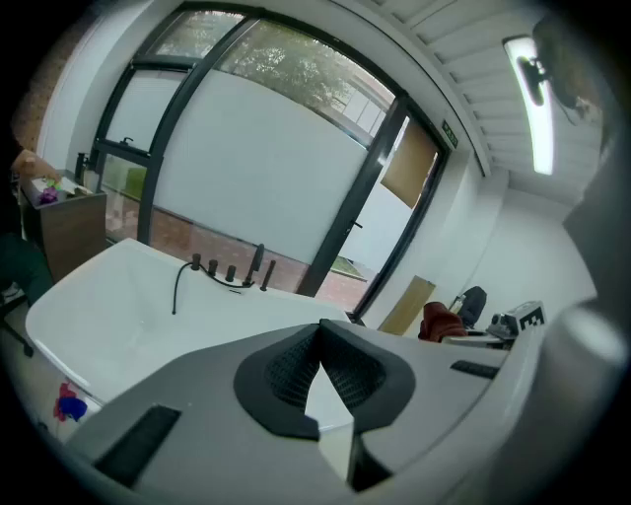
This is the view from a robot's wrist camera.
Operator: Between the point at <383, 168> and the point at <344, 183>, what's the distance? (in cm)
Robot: 44.2 centimeters
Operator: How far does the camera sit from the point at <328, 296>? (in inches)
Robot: 68.9 inches
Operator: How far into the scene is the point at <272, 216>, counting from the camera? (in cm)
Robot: 115.7 centimeters
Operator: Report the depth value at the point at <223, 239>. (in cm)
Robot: 110.1 centimeters
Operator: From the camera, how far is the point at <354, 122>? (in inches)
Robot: 40.5 inches
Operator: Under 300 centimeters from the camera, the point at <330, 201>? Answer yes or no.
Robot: yes
